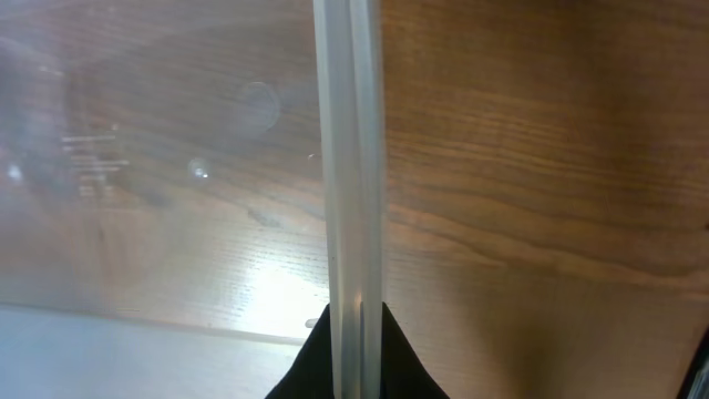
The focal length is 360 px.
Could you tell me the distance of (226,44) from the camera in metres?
0.259

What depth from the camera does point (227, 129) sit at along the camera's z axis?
0.272 m

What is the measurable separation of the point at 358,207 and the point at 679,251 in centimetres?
25.2

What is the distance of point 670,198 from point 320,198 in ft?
0.872

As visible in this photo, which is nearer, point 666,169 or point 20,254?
point 666,169

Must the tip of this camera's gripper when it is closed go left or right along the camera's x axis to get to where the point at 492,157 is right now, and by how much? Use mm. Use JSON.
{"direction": "right", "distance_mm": 106}

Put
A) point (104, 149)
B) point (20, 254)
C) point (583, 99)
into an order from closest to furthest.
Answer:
point (583, 99)
point (104, 149)
point (20, 254)

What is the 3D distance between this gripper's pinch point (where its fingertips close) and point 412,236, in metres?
0.195

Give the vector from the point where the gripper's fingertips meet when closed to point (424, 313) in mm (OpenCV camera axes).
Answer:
(61, 60, 201)

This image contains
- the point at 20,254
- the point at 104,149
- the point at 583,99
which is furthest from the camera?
the point at 20,254

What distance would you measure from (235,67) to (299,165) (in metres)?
0.085

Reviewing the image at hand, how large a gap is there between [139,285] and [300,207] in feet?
0.511

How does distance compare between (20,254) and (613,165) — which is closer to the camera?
(613,165)

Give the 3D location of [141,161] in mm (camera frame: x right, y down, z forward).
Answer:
(-164, -29, 279)

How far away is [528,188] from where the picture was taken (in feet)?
0.893

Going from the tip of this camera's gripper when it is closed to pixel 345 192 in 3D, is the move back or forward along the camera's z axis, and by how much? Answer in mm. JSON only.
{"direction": "forward", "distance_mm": 191}

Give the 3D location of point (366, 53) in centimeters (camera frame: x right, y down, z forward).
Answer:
(1.1, -10.4, 25.9)

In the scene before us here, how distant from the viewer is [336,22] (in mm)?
256

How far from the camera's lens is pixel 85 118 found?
274 millimetres

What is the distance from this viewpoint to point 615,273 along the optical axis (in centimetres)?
28.3

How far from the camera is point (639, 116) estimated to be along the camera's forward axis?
0.849 feet

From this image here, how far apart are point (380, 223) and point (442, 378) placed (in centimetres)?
14.8

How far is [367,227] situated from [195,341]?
0.593 ft

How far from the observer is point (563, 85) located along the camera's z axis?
0.257 m

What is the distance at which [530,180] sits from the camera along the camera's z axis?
271 millimetres

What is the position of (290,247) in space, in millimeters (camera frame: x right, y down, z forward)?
(-48, 40, 289)
